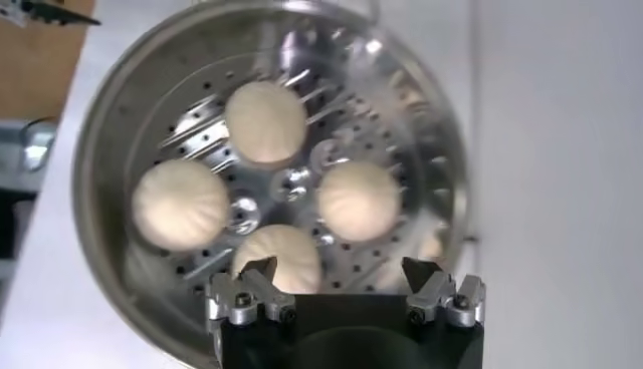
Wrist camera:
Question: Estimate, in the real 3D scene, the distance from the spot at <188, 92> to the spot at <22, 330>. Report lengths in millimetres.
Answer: 340

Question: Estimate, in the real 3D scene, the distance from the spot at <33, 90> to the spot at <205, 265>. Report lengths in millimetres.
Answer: 1270

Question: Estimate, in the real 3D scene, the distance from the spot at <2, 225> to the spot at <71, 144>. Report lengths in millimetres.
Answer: 606

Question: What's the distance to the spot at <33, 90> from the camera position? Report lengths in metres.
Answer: 1.113

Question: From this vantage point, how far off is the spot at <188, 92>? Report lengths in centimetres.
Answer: 31.2

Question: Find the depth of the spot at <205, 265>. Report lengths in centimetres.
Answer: 29.5

